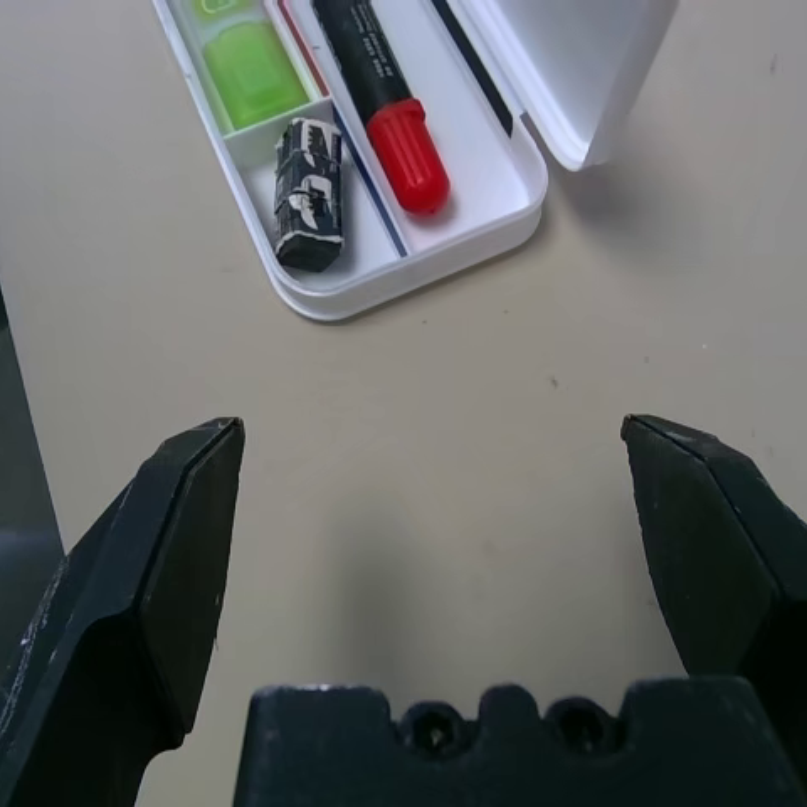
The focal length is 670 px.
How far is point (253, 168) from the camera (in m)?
0.21
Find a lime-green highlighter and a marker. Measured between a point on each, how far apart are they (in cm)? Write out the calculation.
Lime-green highlighter: at (249, 66), depth ≈ 20.7 cm
Marker: at (387, 108), depth ≈ 19.8 cm
Offset in the image plane ≈ 4.7 cm
Depth offset = 20.7 − 19.8 = 0.9 cm
Distance = √(offset in the image plane² + depth offset²) = √(4.7² + 0.9²) = 4.8 cm
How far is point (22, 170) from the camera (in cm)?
21.6
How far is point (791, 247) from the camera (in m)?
0.19
